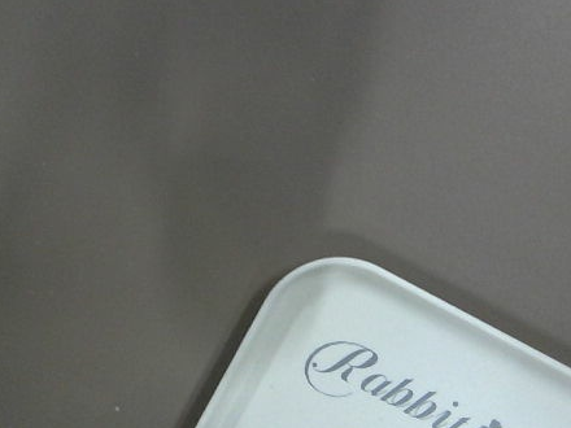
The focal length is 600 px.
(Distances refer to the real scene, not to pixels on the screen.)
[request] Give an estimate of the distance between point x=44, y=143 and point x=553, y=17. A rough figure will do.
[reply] roughly 22 cm
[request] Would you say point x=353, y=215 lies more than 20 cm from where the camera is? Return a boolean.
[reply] true
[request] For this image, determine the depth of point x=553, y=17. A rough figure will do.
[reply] Somewhere near 25 cm.
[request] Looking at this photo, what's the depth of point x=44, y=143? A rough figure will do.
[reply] Approximately 26 cm.
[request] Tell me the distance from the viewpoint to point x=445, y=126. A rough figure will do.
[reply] The depth is 25 cm.
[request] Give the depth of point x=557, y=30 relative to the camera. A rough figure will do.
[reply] It's about 25 cm away.
